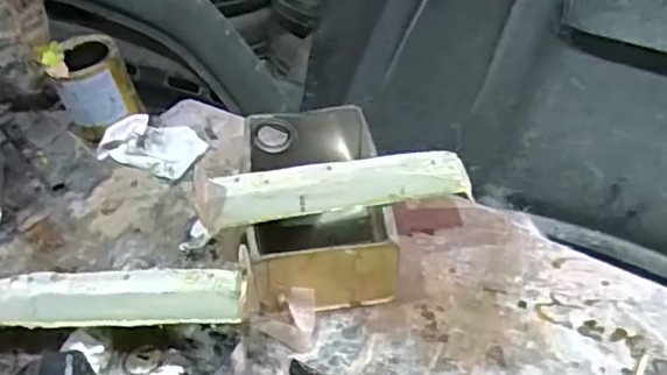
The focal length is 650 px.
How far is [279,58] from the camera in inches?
89.77

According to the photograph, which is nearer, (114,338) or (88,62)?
(114,338)

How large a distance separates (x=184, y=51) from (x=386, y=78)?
2.204 ft

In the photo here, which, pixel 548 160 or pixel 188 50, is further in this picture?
pixel 188 50

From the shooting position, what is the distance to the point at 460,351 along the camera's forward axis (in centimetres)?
71.0

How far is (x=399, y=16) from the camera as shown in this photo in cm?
152.2

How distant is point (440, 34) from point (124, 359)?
1080mm

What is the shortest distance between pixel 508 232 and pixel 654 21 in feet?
2.438

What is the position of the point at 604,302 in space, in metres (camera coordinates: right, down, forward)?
(0.307, 0.130, 0.738)

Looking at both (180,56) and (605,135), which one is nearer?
(605,135)

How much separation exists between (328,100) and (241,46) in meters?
0.316

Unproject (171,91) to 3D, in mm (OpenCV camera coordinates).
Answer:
(-524, -312, 2114)

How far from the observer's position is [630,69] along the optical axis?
1.338 meters

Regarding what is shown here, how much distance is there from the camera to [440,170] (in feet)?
2.521

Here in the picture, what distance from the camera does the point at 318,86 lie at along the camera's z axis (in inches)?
63.71

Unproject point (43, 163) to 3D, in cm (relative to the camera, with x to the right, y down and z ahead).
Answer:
(-42.9, -3.5, 96.3)

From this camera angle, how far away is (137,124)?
3.325 feet

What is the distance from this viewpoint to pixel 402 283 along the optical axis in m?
0.782

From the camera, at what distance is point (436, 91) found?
1.579 metres

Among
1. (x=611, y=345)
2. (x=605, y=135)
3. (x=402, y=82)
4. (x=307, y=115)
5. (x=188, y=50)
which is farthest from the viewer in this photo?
(x=188, y=50)

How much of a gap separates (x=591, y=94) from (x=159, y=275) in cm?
107.6

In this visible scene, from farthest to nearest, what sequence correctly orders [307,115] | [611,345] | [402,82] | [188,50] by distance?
1. [188,50]
2. [402,82]
3. [307,115]
4. [611,345]

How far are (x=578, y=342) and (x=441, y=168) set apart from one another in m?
0.244
